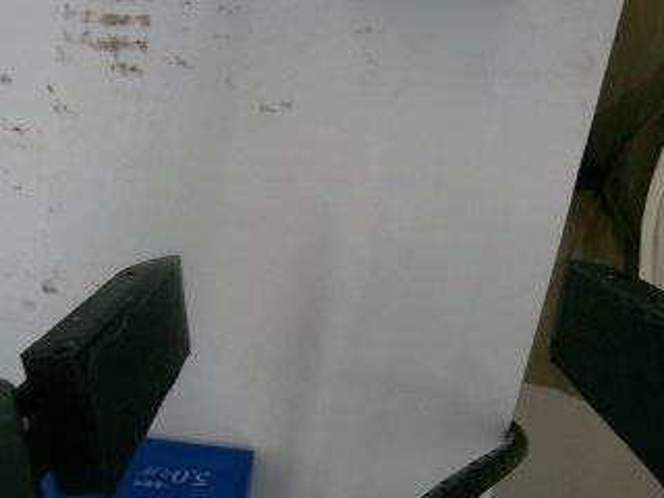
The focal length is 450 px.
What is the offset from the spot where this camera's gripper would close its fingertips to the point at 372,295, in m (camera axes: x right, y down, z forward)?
(0.014, 0.017, 0.125)

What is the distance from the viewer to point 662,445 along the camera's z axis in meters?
0.069

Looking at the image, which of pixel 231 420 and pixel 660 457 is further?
pixel 231 420

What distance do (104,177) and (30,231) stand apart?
4.8 centimetres

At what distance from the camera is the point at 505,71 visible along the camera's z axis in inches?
8.86

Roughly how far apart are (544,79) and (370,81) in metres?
0.088

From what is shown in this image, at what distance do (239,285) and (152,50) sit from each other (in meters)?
0.122

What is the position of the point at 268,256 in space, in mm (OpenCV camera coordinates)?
(-33, 4, 232)

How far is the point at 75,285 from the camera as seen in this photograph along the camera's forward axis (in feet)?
0.750

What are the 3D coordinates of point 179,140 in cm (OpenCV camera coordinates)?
(-7.5, -5.4, 22.0)

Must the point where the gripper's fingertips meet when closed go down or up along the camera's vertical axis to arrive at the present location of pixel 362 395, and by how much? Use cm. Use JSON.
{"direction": "down", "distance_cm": 7.2}

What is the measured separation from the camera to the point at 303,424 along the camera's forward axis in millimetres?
248

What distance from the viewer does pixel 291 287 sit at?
0.235 metres

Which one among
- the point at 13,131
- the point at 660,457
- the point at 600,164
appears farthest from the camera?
the point at 600,164

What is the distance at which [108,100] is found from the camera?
21.6 centimetres

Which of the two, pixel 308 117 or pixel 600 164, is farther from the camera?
pixel 600 164

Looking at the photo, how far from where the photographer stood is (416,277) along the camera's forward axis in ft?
0.781

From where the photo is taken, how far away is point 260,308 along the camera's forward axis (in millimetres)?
236

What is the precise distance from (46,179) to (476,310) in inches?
9.06

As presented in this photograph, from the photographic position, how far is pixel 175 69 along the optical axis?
21.5 cm

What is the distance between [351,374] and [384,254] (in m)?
0.068

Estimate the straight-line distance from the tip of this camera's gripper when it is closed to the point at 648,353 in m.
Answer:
0.061

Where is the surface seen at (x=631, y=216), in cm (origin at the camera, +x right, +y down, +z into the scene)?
(22.8, -2.5, 34.5)

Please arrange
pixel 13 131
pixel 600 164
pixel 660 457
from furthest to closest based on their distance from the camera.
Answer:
1. pixel 600 164
2. pixel 13 131
3. pixel 660 457

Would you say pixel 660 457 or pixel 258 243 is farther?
pixel 258 243

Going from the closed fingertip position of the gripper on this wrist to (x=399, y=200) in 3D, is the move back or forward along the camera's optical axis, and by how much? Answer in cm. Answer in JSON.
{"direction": "forward", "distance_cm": 11.8}

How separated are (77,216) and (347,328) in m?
0.149
